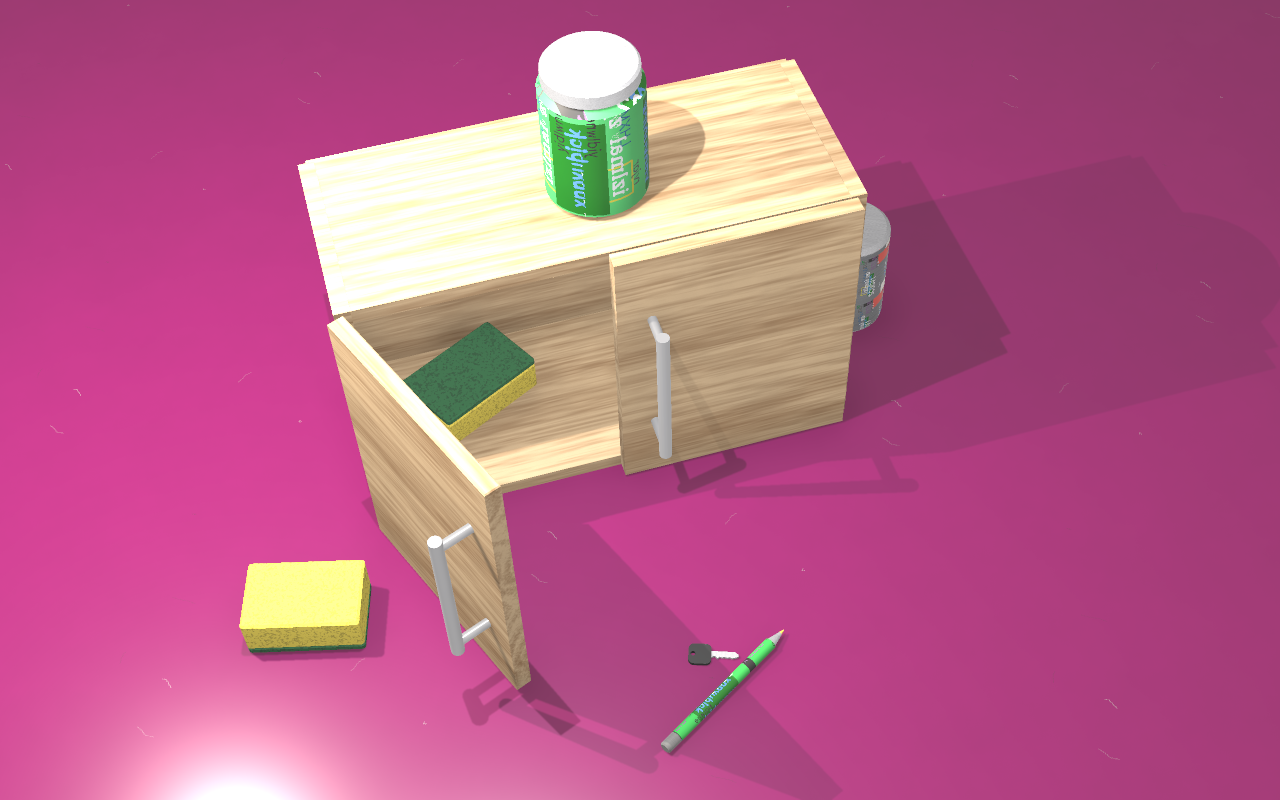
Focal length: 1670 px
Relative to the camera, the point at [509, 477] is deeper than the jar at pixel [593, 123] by 0.24 m.
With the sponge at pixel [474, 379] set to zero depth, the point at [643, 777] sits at -0.19 m.
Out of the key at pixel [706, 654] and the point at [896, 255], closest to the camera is the key at pixel [706, 654].
